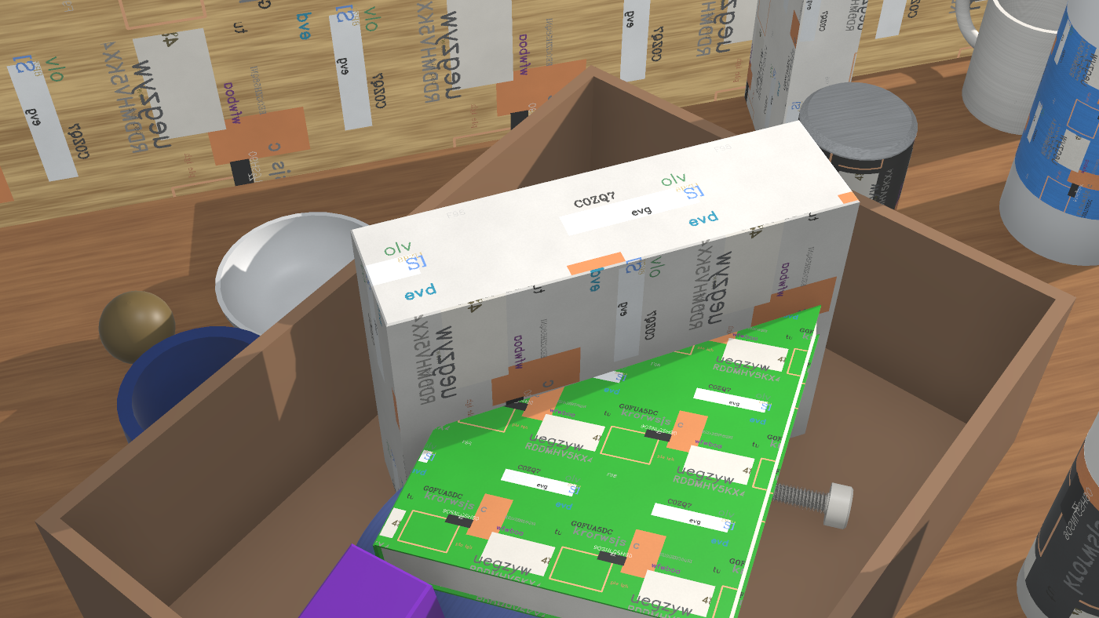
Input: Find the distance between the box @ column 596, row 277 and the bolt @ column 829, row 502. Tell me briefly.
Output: About 199 millimetres.
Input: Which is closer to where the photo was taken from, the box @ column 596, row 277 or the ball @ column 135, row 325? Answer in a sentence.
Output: Pretty sure it's the box.
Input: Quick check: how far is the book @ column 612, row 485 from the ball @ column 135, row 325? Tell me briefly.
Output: Roughly 316 millimetres.
